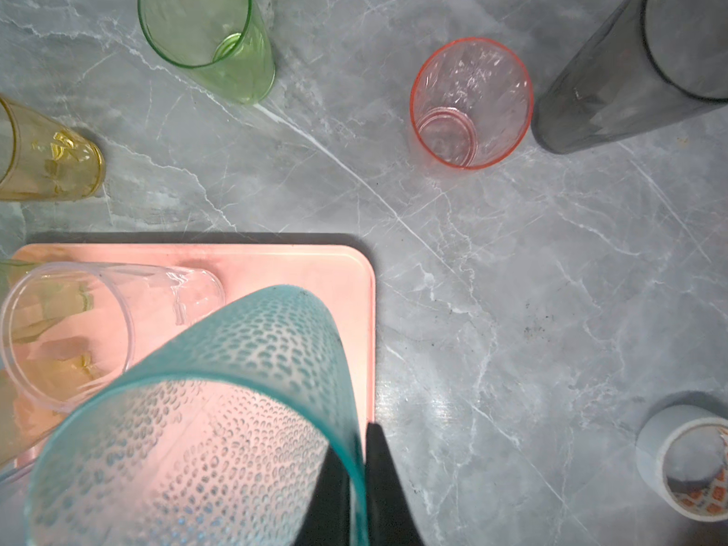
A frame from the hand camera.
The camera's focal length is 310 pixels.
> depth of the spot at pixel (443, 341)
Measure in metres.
Depth: 0.318 metres.
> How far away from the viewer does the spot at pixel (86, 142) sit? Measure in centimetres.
29.4 centimetres, roughly.
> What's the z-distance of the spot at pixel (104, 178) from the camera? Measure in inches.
Maybe 12.3 inches.
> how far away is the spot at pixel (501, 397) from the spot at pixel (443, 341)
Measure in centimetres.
roughly 7.8 centimetres
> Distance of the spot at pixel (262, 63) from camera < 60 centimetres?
Yes
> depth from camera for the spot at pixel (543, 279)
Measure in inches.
The camera is 12.3 inches from the spot at pixel (543, 279).
